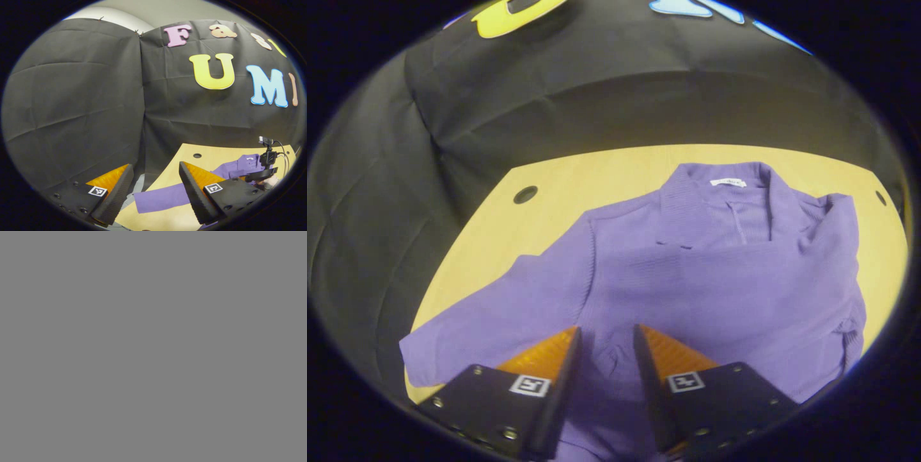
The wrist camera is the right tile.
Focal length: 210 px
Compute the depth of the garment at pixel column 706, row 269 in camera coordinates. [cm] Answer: 18.1cm
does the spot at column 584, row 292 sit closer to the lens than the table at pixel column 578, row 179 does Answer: Yes
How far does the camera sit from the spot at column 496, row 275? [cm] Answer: 24.7cm
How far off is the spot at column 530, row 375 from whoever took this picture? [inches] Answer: 2.6in
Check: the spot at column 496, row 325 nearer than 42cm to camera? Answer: Yes
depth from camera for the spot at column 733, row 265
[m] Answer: 0.176m
